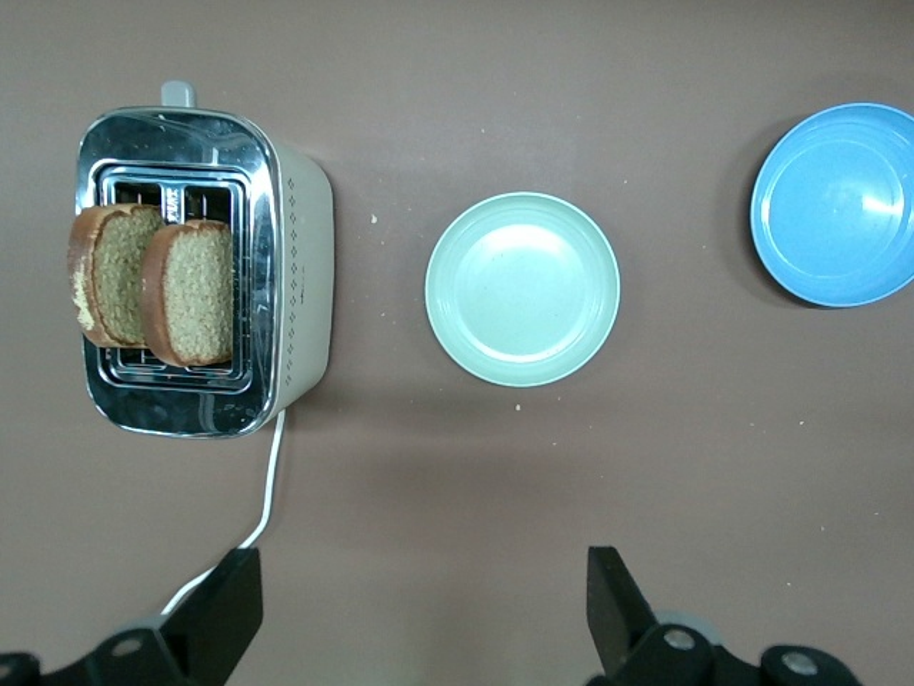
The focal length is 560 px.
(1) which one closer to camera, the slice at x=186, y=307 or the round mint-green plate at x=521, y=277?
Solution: The closer one is the slice.
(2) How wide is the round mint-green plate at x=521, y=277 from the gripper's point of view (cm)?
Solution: Somewhere near 19.8 centimeters.
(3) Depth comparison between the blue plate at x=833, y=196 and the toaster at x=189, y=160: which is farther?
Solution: The blue plate is deeper.
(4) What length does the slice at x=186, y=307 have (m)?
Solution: Maybe 0.099 meters.
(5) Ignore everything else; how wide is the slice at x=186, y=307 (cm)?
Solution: Around 6.7 centimeters across.
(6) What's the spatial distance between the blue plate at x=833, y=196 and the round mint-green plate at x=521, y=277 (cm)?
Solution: Around 32.9 centimeters, point to point.
